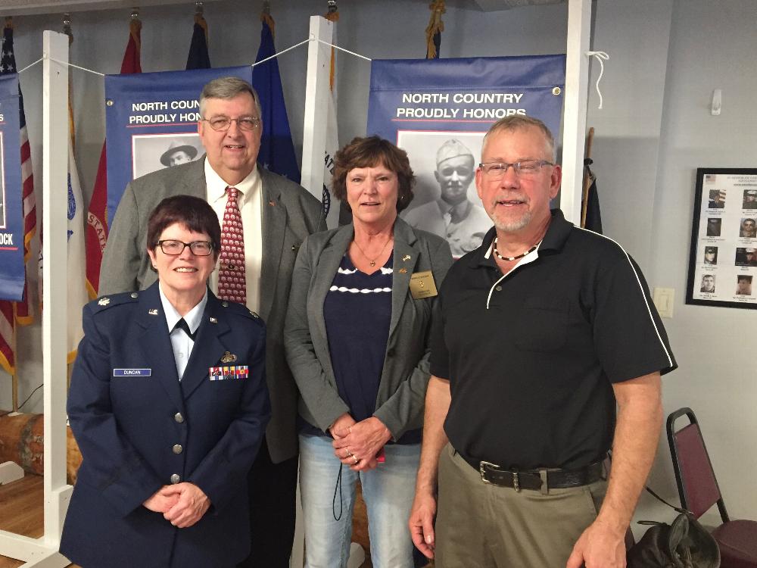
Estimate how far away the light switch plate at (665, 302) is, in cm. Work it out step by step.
Opposite edges: (664, 287), (664, 318)
Physical size ≈ 13.7 cm
Size in pixels = 318 - 287 = 31 px
Focal length ≈ 630 px
Distance = focal length * physical size / size in pixels = 630 * 13.7 / 31 = 278.4 cm
